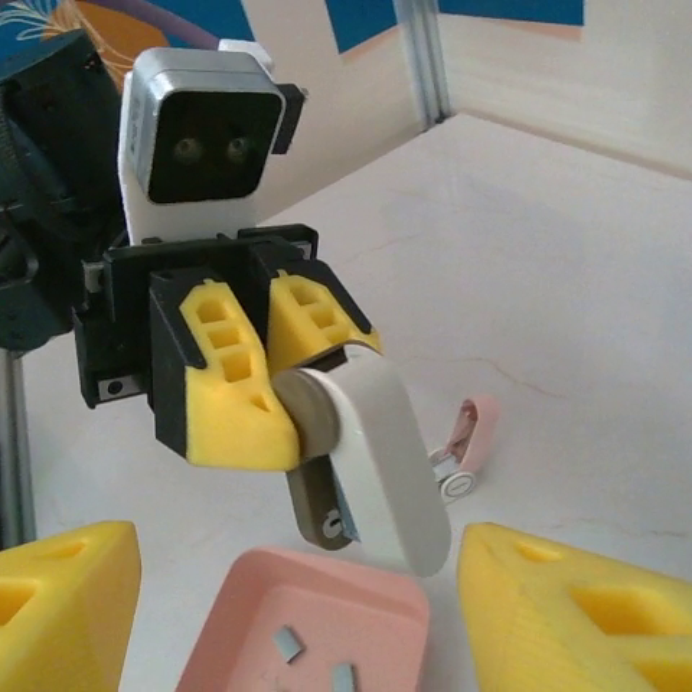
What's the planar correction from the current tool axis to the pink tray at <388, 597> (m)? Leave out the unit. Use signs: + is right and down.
0.056, 0.217
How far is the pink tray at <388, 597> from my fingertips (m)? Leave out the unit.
0.280
